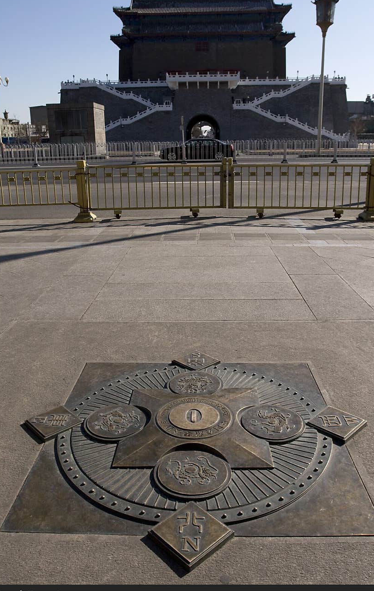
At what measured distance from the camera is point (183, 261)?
801 cm

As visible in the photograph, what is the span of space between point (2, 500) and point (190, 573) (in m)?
1.16

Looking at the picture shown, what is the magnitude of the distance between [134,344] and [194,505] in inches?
89.7

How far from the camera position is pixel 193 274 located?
724cm

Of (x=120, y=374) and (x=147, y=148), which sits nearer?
(x=120, y=374)

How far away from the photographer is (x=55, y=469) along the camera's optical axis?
10.5 feet

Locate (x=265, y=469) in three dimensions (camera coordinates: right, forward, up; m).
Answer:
(0.46, 3.12, -1.02)

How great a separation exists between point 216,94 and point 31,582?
6578cm

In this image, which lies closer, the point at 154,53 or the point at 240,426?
the point at 240,426

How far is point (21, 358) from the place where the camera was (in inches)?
185

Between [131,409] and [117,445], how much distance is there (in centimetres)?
40

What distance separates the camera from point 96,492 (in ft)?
9.73

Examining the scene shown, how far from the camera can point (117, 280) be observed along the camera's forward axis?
7008 mm

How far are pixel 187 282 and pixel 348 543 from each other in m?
4.56

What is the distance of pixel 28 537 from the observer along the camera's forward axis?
266cm

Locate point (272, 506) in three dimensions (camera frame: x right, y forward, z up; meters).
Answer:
(0.46, 2.83, -1.12)

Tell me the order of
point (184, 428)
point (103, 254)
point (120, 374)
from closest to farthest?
point (184, 428) < point (120, 374) < point (103, 254)

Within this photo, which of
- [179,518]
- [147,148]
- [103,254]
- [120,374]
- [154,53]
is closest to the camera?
[179,518]

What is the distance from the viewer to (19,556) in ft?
8.29

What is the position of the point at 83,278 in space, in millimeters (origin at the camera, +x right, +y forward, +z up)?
(-1394, 7167, 234)

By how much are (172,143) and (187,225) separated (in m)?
30.6

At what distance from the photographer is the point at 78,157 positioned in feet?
123
